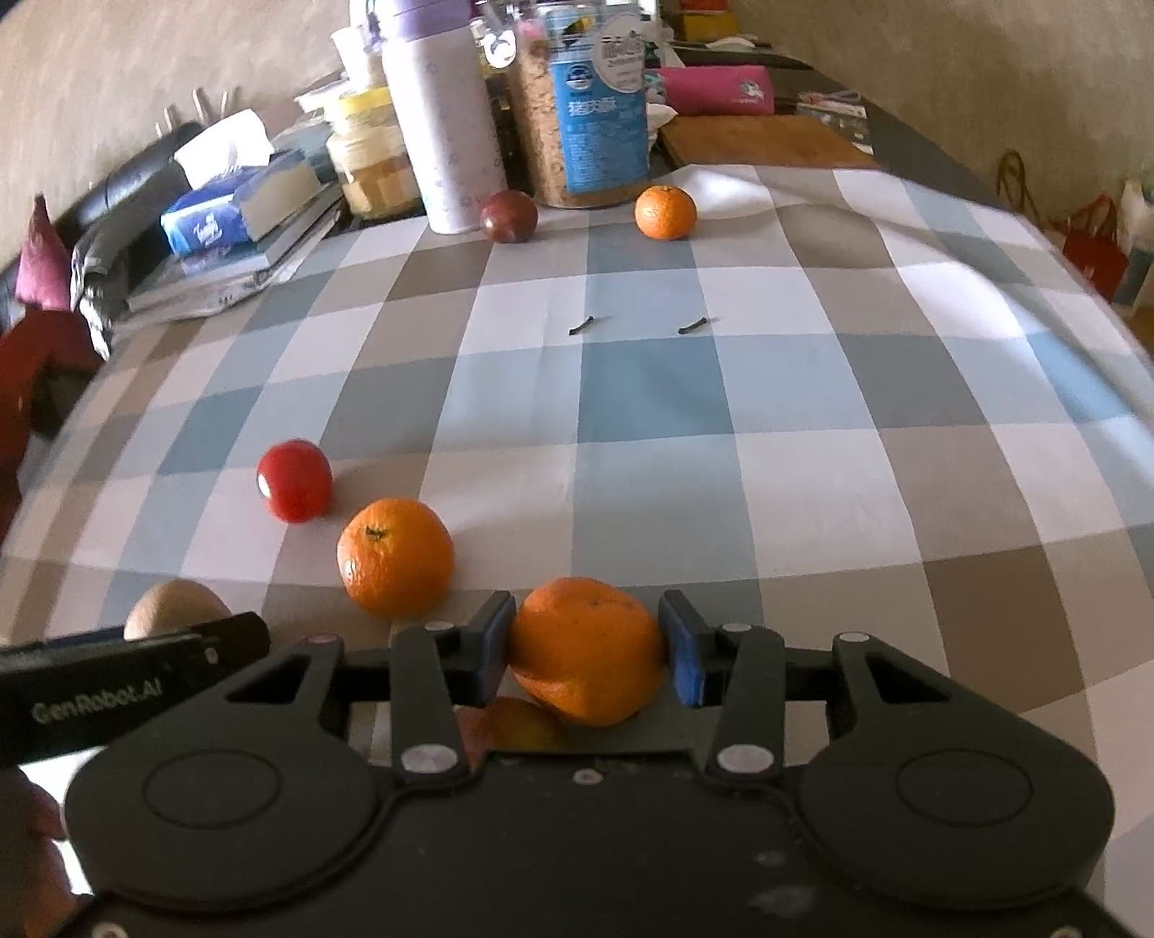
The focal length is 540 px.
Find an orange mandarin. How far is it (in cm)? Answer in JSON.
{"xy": [586, 649], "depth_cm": 11.5}
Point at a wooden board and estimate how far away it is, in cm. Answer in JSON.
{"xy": [764, 141], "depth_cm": 38.9}
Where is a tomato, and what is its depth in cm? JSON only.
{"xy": [293, 479], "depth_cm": 19.8}
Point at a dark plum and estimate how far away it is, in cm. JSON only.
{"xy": [508, 216], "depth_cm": 31.6}
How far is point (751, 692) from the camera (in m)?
0.070
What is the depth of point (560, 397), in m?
0.241
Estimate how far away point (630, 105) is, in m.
0.300
